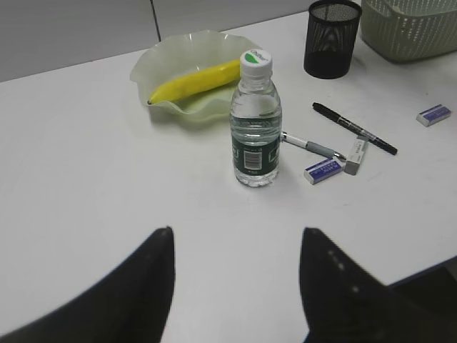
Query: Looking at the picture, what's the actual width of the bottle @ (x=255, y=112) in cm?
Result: around 5.6 centimeters
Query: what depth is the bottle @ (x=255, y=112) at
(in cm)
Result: around 36.3 centimeters
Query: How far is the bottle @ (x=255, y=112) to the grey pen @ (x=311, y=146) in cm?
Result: around 14.6 centimeters
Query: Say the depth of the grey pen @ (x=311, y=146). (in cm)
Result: around 47.9 centimeters
